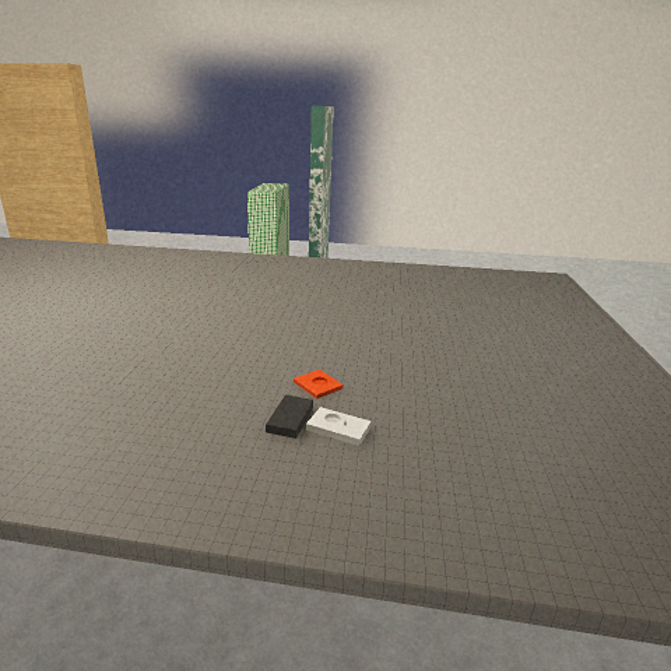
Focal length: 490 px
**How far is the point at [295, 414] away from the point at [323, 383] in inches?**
5 inches

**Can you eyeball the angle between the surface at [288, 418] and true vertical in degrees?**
90 deg

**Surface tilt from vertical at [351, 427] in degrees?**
89 deg

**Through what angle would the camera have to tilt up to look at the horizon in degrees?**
25 deg

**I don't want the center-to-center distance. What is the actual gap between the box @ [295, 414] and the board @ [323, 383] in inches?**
1 inch

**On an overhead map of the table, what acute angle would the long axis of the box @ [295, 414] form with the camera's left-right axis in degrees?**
76 deg

